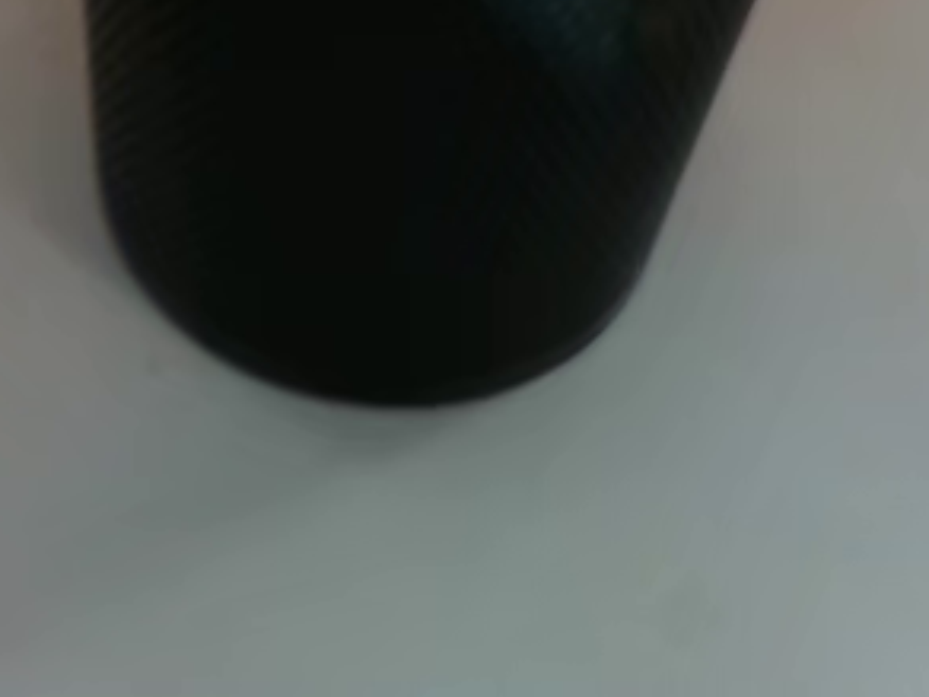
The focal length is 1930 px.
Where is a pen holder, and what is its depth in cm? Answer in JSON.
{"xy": [389, 154], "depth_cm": 21.3}
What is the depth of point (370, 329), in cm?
24.3
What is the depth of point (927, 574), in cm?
25.9
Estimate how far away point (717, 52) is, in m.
0.219
